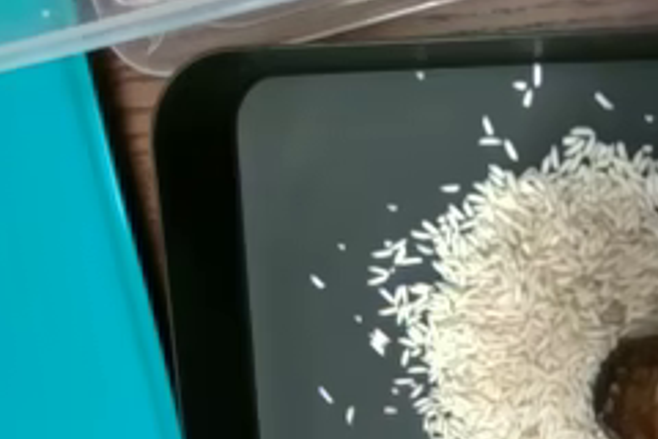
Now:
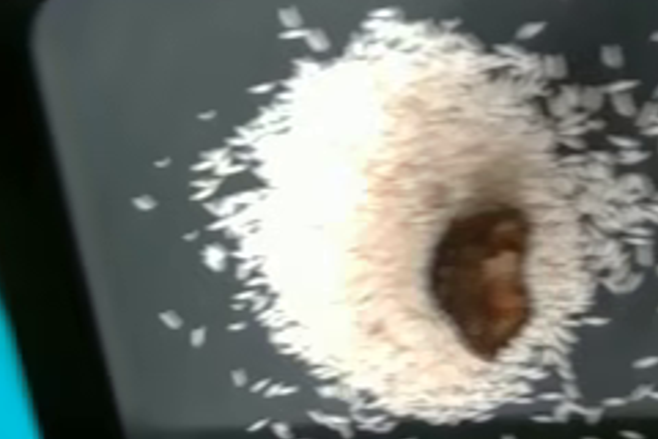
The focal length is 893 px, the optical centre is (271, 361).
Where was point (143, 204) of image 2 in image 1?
[318, 282]
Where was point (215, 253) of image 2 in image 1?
[381, 337]
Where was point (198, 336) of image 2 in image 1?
[351, 414]
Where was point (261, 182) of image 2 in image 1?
[438, 276]
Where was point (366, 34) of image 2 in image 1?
[564, 149]
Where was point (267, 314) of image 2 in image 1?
[422, 402]
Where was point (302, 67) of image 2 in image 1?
[497, 173]
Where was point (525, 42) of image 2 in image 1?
out of view
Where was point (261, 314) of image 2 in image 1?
[417, 401]
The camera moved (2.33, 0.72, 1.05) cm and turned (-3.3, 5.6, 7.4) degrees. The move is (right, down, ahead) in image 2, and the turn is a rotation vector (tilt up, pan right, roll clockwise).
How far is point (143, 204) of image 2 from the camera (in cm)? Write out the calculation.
Same point in image 1: (318, 282)
Lens distortion: small
Without the rotation = (318, 282) rotated by (3.3, -5.6, -7.4) degrees = (217, 230)
Disparity in x = 217 - 143 = 74 px
Pixels from centre = 217 - 271 = -54 px
Depth = (focal length × move right - pixels from centre × move ahead) / disparity = (893 × 2.33 - (-54) × 1.05) / 74 = (2080.69 - (-56.7)) / 74 = 2137.39 / 74 = 28.9 cm
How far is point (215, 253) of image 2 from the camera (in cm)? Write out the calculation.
Same point in image 1: (381, 337)
Lens distortion: small
Without the rotation = (381, 337) rotated by (3.3, -5.6, -7.4) degrees = (286, 278)
Disparity in x = 286 - 215 = 71 px
Pixels from centre = 286 - 271 = 15 px
Depth = (focal length × move right - pixels from centre × move ahead) / disparity = (893 × 2.33 - 15 × 1.05) / 71 = (2080.69 - 15.75) / 71 = 2064.94 / 71 = 29.1 cm
